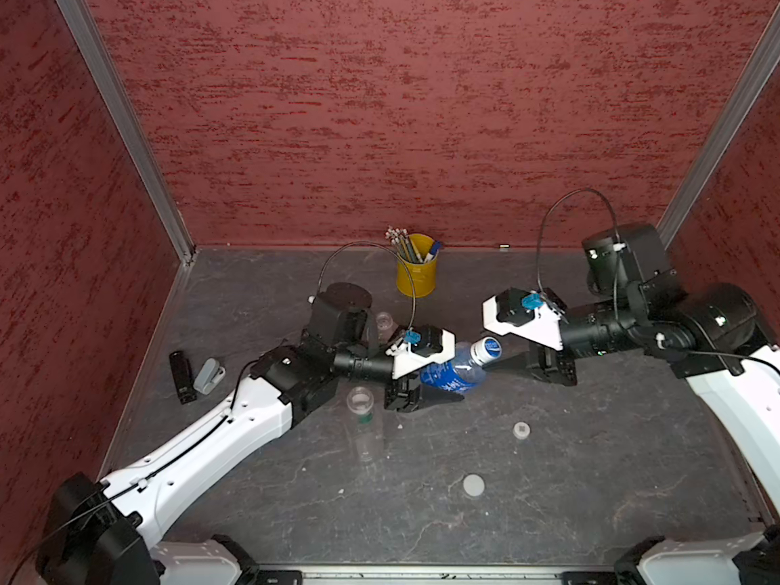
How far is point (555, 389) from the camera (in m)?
0.995
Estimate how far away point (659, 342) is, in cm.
43.6
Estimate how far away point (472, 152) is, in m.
1.051
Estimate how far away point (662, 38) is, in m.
0.867
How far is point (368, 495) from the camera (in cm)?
85.7
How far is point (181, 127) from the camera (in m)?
1.012
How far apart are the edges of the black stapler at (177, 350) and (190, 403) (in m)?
0.112
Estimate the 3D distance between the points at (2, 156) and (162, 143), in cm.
36.9
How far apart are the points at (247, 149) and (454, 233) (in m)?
0.526
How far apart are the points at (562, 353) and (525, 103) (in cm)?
61.6
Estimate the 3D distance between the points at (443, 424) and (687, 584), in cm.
45.3
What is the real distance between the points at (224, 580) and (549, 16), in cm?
99.1
